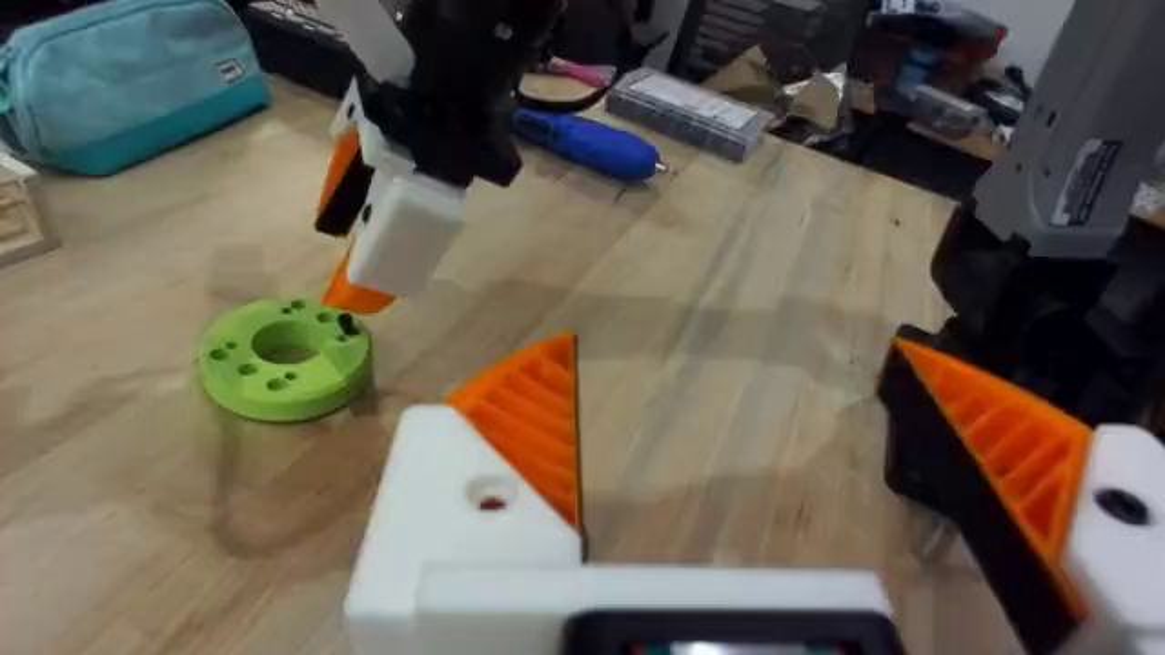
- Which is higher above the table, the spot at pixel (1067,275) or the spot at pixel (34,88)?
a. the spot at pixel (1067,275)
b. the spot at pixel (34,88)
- a. the spot at pixel (1067,275)
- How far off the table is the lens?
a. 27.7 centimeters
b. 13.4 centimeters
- a. 27.7 centimeters
